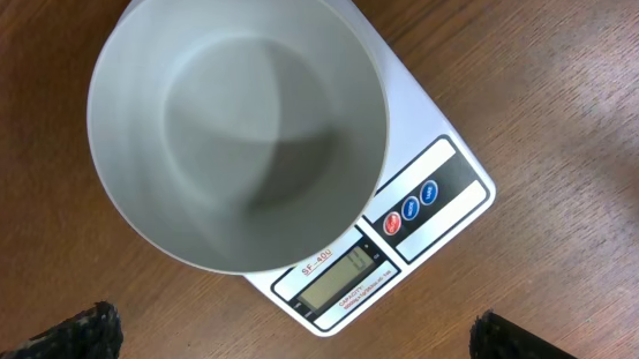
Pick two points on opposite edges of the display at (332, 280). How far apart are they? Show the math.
Physical size ≈ 5.1 cm
Edge pixels: (305, 303), (366, 254)
Size in pixels = √((366 - 305)² + (303 - 254)²) = 78 px
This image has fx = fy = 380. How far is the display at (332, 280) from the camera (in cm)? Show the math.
Distance = focal length × physical size / size in pixels = 380 × 5.1 / 78 = 24.8 cm
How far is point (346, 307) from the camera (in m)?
0.250
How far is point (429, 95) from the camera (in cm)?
23.1
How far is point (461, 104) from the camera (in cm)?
23.4
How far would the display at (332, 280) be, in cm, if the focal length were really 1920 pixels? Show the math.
Distance = focal length × physical size / size in pixels = 1920 × 5.1 / 78 = 125.5 cm
